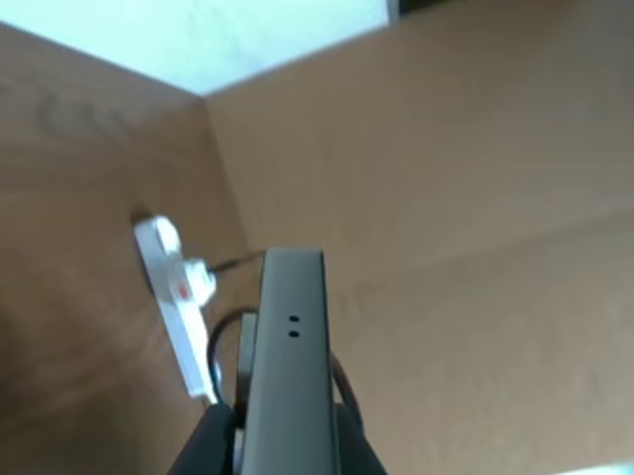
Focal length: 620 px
Query: From the camera, how far is the spot at (358, 57) (centimeters)?
Result: 104.1 centimeters
Query: What is the distance between the camera and the spot at (286, 235) (centimeters)?
Result: 109.9 centimeters
Query: Which has the larger depth value, the spot at (2, 237) or the spot at (390, 373)?
Result: the spot at (390, 373)
Query: i need the depth for the spot at (207, 0)
I need it in centimeters.
Result: 62.1 centimeters
Query: is the camera less than 75 centimeters away from the spot at (267, 123)
Result: no
Query: How far away does the spot at (17, 203) sit from the point where this was shot (centimeters)?
Result: 49.3 centimeters
